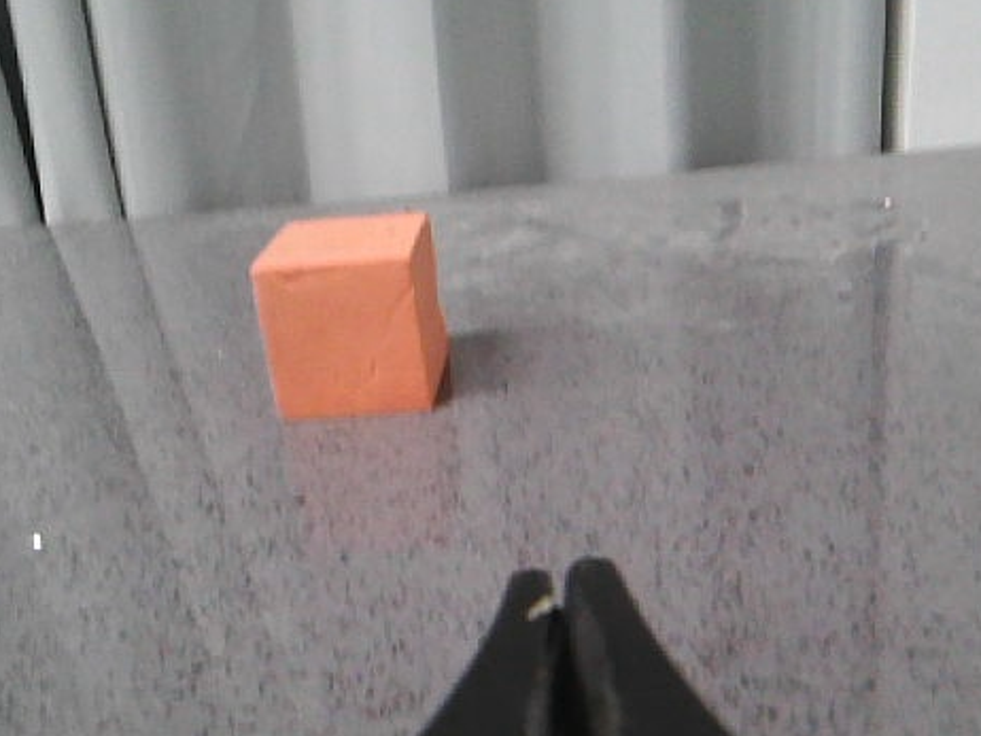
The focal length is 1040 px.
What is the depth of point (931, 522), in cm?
29.6
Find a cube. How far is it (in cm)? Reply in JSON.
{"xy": [345, 287], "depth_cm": 37.0}
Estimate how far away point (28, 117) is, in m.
0.689
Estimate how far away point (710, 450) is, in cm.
35.0
